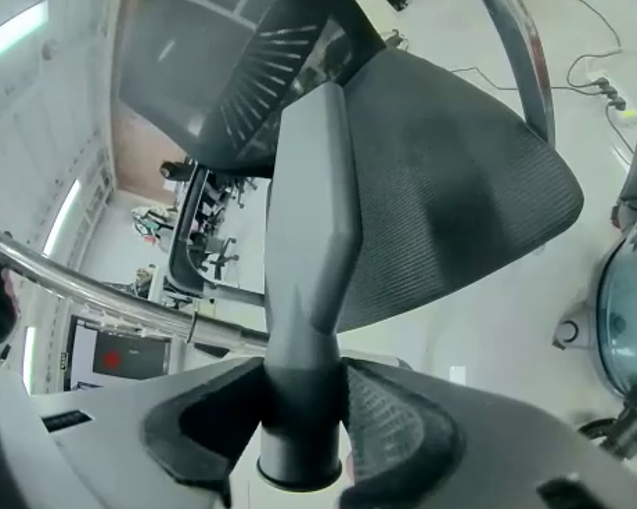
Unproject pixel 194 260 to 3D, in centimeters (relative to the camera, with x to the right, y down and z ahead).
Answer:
(-134.8, 6.5, 206.1)

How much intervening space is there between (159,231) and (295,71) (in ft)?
7.517

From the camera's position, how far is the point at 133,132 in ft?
8.770

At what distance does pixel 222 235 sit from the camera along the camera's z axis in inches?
135.62

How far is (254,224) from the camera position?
7.272 feet

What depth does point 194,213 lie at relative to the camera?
1.392 feet

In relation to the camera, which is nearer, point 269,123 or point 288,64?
point 288,64

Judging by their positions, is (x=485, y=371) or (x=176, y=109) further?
(x=485, y=371)

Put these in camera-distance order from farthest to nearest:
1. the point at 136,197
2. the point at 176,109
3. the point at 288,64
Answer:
the point at 136,197 → the point at 176,109 → the point at 288,64

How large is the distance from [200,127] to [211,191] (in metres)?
4.095

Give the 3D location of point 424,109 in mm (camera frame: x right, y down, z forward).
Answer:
(139, -186, 227)

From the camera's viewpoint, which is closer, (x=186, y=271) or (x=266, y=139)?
(x=186, y=271)

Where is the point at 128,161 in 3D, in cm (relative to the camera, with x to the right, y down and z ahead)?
(-401.0, -203.4, 324.9)

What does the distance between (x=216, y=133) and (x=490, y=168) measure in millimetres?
529

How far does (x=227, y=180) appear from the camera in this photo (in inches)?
95.98

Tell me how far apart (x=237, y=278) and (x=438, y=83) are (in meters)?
2.332

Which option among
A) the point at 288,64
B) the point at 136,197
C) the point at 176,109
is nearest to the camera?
the point at 288,64

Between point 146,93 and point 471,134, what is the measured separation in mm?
680

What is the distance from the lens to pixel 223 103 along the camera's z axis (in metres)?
0.382

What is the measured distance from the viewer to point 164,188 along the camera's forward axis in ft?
13.568

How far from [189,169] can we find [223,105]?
247.5cm

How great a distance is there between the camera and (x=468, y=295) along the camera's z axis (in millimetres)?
550

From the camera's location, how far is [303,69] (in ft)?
1.100
